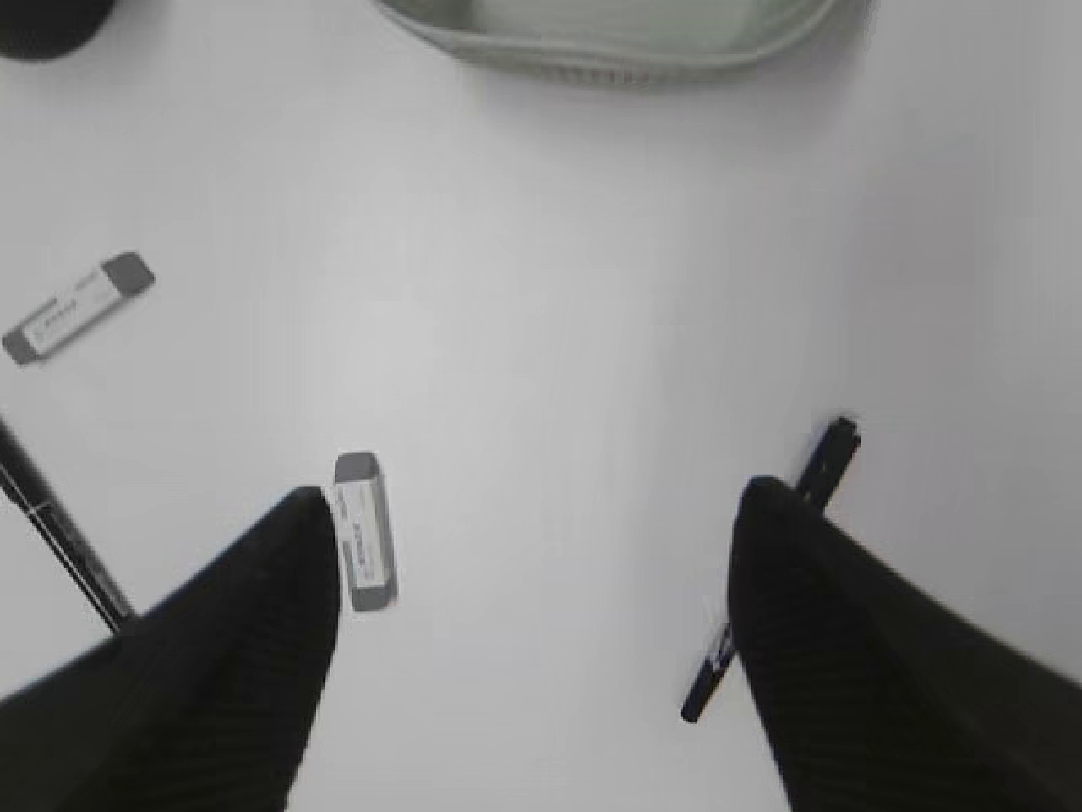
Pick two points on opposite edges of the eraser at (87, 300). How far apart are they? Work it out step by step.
Real span ≈ 6.5 cm
Edge pixels: (9, 354), (143, 263)
Span in the image = sqrt((143 - 9)^2 + (354 - 263)^2) = 162 px
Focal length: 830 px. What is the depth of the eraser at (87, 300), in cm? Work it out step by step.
Depth = focal length * real span / span in the image = 830 * 6.5 / 162 = 33.3 cm
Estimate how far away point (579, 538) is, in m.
0.335
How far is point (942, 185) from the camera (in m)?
0.306
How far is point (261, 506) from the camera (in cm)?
34.5
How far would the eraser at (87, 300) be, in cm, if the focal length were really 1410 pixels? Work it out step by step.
Depth = focal length * real span / span in the image = 1410 * 6.5 / 162 = 56.6 cm
